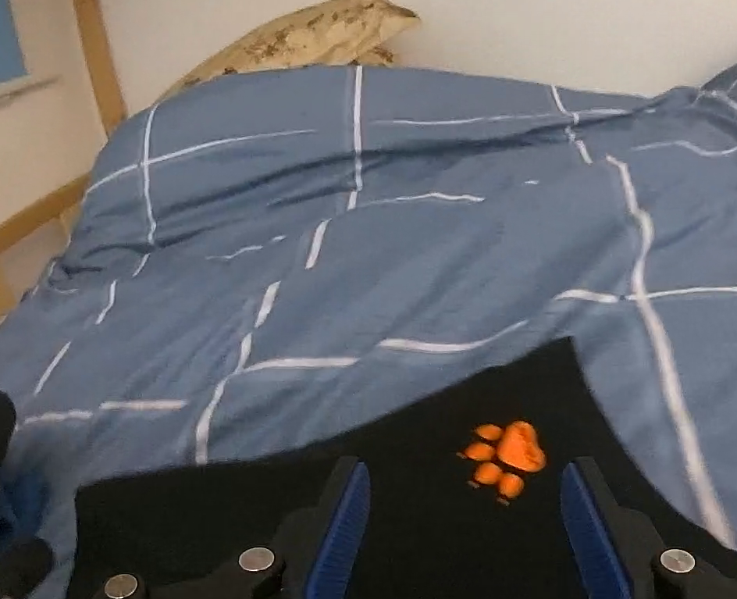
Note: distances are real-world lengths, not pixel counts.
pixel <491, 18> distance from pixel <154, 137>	69 cm.
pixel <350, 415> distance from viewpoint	30 cm.
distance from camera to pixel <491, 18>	86 cm.
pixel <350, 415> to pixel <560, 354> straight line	14 cm.
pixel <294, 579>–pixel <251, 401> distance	26 cm.
